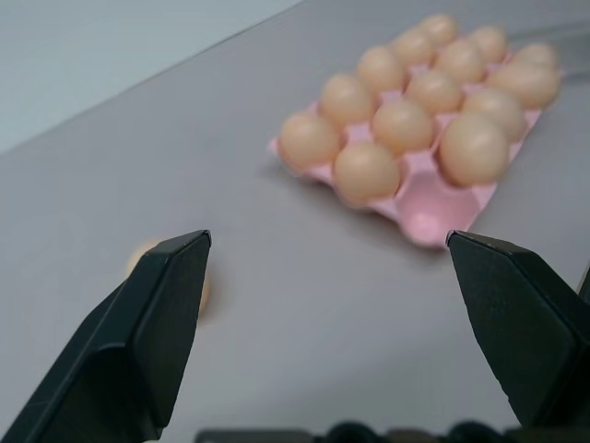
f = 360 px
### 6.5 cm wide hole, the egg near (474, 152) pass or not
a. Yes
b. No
a

